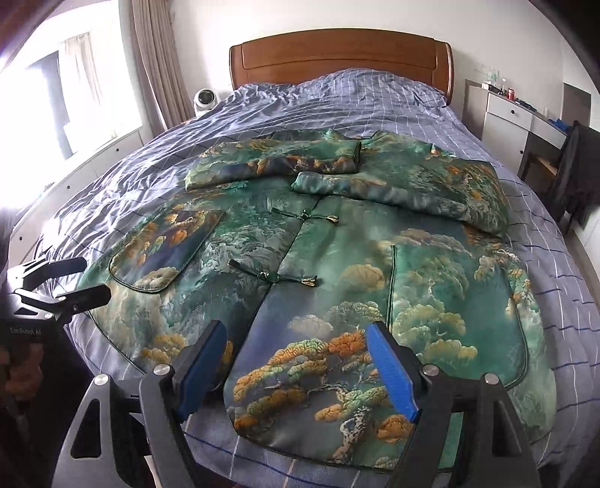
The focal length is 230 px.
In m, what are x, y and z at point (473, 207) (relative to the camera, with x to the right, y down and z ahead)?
(0.234, -0.068, 0.229)

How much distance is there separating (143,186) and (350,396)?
621mm

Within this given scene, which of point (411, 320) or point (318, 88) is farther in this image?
point (318, 88)

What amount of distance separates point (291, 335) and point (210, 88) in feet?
8.385

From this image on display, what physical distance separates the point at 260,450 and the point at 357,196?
294mm

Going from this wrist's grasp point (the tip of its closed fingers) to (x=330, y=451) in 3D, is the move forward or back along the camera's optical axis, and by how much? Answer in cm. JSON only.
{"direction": "back", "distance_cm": 2.7}

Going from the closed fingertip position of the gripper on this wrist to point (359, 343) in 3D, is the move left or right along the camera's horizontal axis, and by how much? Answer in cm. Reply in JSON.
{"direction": "right", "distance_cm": 4.2}

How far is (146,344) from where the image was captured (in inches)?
6.67

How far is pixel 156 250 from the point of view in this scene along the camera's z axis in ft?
0.805

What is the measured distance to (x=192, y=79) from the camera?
1.699 metres

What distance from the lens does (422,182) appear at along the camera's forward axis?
0.273 m

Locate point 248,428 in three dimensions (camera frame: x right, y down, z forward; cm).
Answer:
(-3.0, 10.8, 11.6)

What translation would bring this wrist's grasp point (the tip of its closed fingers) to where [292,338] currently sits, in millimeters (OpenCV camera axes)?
(-3, 18, 25)

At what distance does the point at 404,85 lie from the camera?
992 millimetres

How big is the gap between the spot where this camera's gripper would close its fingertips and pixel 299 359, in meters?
0.031

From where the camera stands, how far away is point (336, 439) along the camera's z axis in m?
0.106

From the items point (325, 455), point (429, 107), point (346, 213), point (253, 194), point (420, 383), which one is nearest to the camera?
point (420, 383)

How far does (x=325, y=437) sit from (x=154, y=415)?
4.17 inches

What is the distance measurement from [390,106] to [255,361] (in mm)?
1273

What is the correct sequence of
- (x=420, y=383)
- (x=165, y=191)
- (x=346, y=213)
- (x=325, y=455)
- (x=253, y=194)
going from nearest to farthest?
(x=420, y=383), (x=325, y=455), (x=346, y=213), (x=253, y=194), (x=165, y=191)

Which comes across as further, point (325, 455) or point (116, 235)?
point (116, 235)

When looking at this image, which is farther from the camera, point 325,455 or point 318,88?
point 318,88

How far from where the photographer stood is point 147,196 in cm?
41.9

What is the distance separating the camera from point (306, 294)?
0.580 ft

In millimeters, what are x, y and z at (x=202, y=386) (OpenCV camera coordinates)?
(-37, 51, 77)

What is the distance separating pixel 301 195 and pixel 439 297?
210 millimetres

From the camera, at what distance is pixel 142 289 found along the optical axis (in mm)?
204
